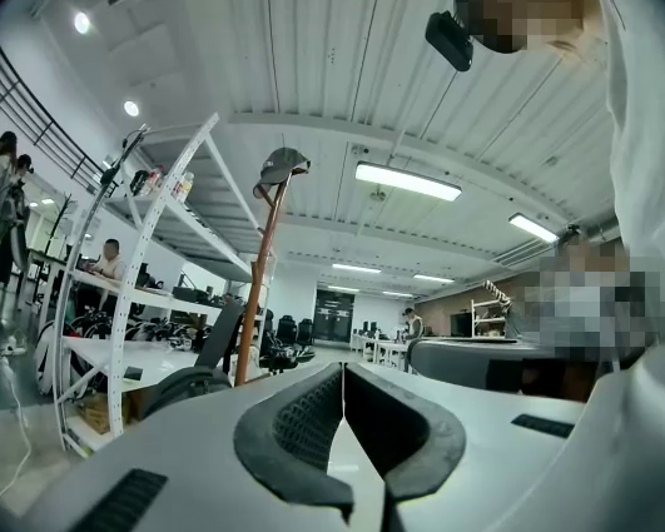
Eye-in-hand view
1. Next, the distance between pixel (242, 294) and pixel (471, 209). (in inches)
Roughly 142.3 inches in a straight line.
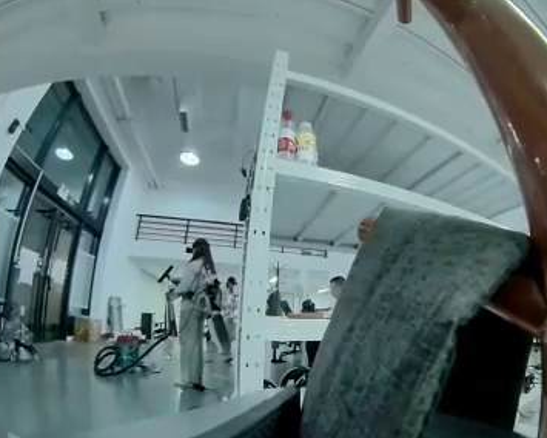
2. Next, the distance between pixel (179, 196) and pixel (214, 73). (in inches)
Roughly 197.8 inches in a straight line.
